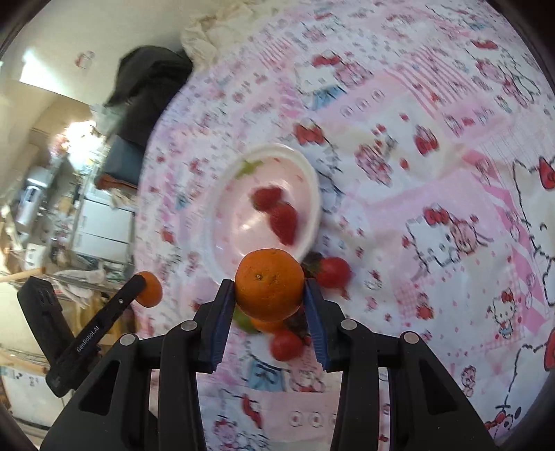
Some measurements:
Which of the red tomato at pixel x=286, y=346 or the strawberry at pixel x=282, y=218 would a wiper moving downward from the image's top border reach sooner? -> The strawberry
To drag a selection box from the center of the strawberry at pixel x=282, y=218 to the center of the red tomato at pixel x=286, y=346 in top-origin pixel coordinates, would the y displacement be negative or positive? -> Positive
